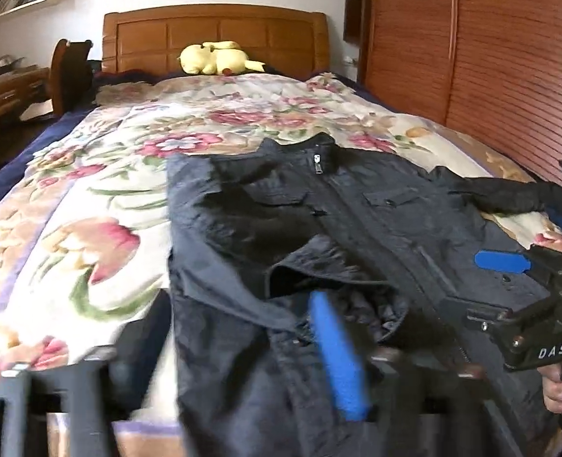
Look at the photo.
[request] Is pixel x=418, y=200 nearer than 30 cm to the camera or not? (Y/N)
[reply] N
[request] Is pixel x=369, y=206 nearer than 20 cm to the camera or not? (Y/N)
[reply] N
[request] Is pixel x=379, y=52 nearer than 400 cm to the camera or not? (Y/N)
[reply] Y
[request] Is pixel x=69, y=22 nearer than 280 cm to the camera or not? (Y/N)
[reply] Y
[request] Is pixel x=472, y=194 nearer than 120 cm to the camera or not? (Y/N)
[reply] Y
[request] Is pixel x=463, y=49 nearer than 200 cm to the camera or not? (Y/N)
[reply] Y
